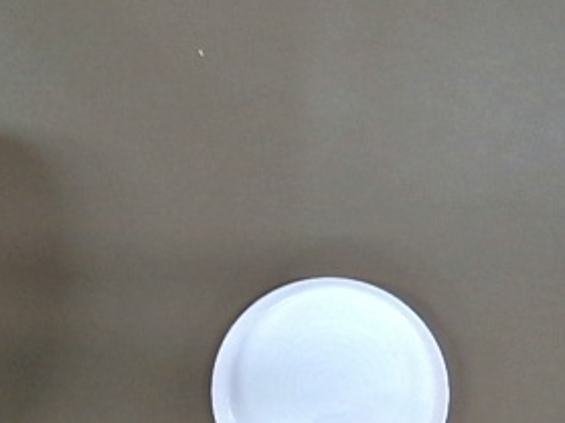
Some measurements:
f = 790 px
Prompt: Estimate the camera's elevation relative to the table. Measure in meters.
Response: The camera is 0.609 metres above the table.

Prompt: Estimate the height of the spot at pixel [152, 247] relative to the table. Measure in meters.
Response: The spot at pixel [152, 247] is 0.000 metres above the table.

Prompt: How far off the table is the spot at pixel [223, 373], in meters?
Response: Relative to the table, the height of the spot at pixel [223, 373] is 0.018 metres.

